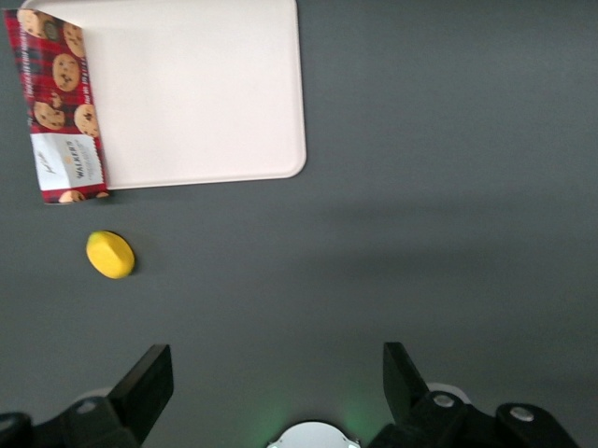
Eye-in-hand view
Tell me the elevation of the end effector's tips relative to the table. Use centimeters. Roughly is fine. Approximately 42 cm
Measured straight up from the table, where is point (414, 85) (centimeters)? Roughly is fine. Approximately 0 cm
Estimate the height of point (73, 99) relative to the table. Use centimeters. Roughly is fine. Approximately 3 cm
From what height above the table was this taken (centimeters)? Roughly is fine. Approximately 56 cm
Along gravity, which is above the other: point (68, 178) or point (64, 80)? Point (68, 178)
